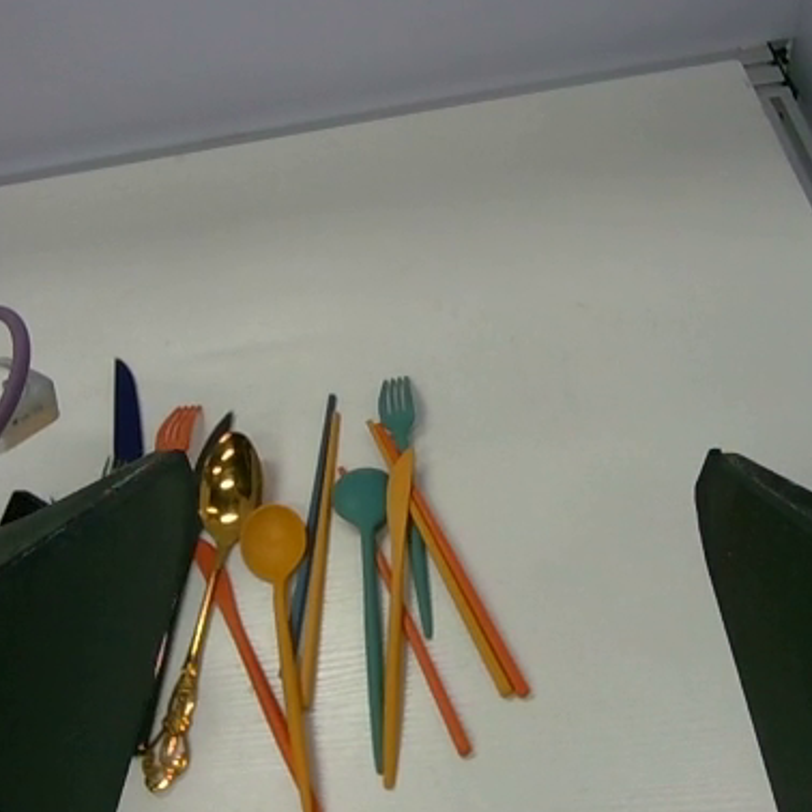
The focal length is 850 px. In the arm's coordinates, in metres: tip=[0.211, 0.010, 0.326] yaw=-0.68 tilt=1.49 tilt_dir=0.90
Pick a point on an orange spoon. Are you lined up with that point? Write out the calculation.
Orange spoon: at (271, 544)
Spot straight below the gripper: (543, 786)
Error right in the picture ≈ -0.150 m
Error up in the picture ≈ 0.131 m
Picture right, in the arm's axes = (cos(yaw), sin(yaw)) = (cos(-0.68), sin(-0.68)) = (0.778, -0.629)
Picture up, in the arm's axes = (-sin(yaw), cos(yaw)) = (0.629, 0.778)
Move = error right × picture right + error up × picture up = -0.150 × (0.778, -0.629) + 0.131 × (0.629, 0.778) = (-0.034, 0.196) m
Goal = tip + move = (0.211, 0.010) + (-0.034, 0.196) = (0.177, 0.206) m
Distance to move = √((-0.034)² + 0.196²) = 0.199 m
Lined up (within 0.02 m)? 0.199 ≥ 0.02, so no
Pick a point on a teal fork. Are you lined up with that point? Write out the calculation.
Teal fork: at (398, 411)
Spot straight below the gripper: (543, 786)
Error right in the picture ≈ -0.077 m
Error up in the picture ≈ 0.219 m
Picture right, in the arm's axes = (cos(yaw), sin(yaw)) = (cos(-0.68), sin(-0.68)) = (0.778, -0.629)
Picture up, in the arm's axes = (-sin(yaw), cos(yaw)) = (0.629, 0.778)
Move = error right × picture right + error up × picture up = -0.077 × (0.778, -0.629) + 0.219 × (0.629, 0.778) = (0.078, 0.219) m
Goal = tip + move = (0.211, 0.010) + (0.078, 0.219) = (0.289, 0.229) m
Distance to move = √(0.078² + 0.219²) = 0.232 m
Lined up (within 0.02 m)? 0.232 ≥ 0.02, so no
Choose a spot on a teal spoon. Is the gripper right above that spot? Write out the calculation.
Teal spoon: at (361, 497)
Spot straight below the gripper: (543, 786)
Error right in the picture ≈ -0.097 m
Error up in the picture ≈ 0.158 m
Picture right, in the arm's axes = (cos(yaw), sin(yaw)) = (cos(-0.68), sin(-0.68)) = (0.778, -0.629)
Picture up, in the arm's axes = (-sin(yaw), cos(yaw)) = (0.629, 0.778)
Move = error right × picture right + error up × picture up = -0.097 × (0.778, -0.629) + 0.158 × (0.629, 0.778) = (0.024, 0.184) m
Goal = tip + move = (0.211, 0.010) + (0.024, 0.184) = (0.235, 0.194) m
Distance to move = √(0.024² + 0.184²) = 0.186 m
Lined up (within 0.02 m)? 0.186 ≥ 0.02, so no
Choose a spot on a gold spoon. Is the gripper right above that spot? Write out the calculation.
Gold spoon: at (222, 484)
Spot straight below the gripper: (543, 786)
Error right in the picture ≈ -0.180 m
Error up in the picture ≈ 0.166 m
Picture right, in the arm's axes = (cos(yaw), sin(yaw)) = (cos(-0.68), sin(-0.68)) = (0.778, -0.629)
Picture up, in the arm's axes = (-sin(yaw), cos(yaw)) = (0.629, 0.778)
Move = error right × picture right + error up × picture up = -0.180 × (0.778, -0.629) + 0.166 × (0.629, 0.778) = (-0.036, 0.242) m
Goal = tip + move = (0.211, 0.010) + (-0.036, 0.242) = (0.175, 0.252) m
Distance to move = √((-0.036)² + 0.242²) = 0.245 m
Lined up (within 0.02 m)? 0.245 ≥ 0.02, so no
